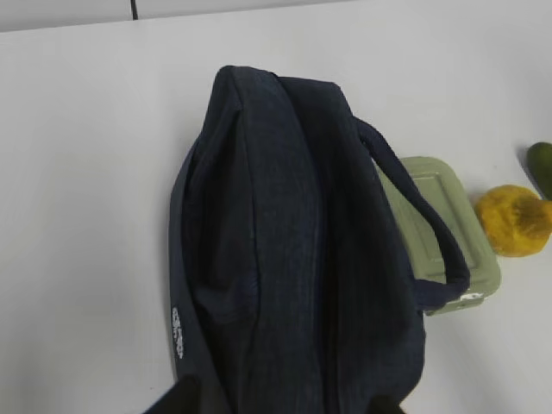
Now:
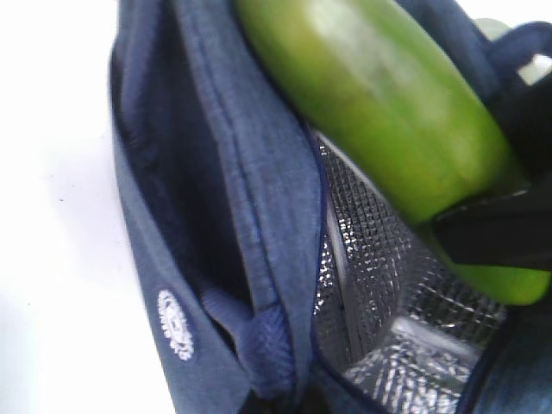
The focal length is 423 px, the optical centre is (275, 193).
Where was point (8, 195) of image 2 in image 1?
[79, 237]
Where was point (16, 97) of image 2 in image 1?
[98, 173]
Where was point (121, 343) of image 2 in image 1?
[138, 356]
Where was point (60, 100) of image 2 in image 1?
[127, 178]
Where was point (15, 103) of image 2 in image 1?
[97, 176]
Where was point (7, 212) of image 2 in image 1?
[76, 249]
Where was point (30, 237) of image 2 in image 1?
[88, 268]
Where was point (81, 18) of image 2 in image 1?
[151, 127]
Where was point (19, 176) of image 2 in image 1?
[89, 225]
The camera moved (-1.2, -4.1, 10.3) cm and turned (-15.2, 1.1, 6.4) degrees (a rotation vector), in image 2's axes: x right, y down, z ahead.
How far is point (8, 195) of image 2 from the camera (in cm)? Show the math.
In image 1: (79, 237)
Lens distortion: small
With the camera's turn undone = (79, 237) rotated by (15.2, -1.1, -6.4) degrees = (69, 147)
Parallax in x = 69 − 8 = 61 px
Pixels from centre = 69 − 275 = -206 px
Depth = (focal length × move right − pixels from centre × move ahead) ÷ parallax = (423 × (-1.2) − (-206) × 10.3) ÷ 61 = (-507.6 − (-2121.8)) ÷ 61 = 1614.2 ÷ 61 = 26.5 cm
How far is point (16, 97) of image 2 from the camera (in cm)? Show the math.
In image 1: (98, 173)
Lens distortion: small
With the camera's turn undone = (98, 173) rotated by (15.2, -1.1, -6.4) degrees = (73, 78)
Parallax in x = 73 − 16 = 57 px
Pixels from centre = 73 − 275 = -202 px
Depth = (focal length × move right − pixels from centre × move ahead) ÷ parallax = (423 × (-1.2) − (-202) × 10.3) ÷ 57 = (-507.6 − (-2080.6)) ÷ 57 = 1573 ÷ 57 = 27.6 cm
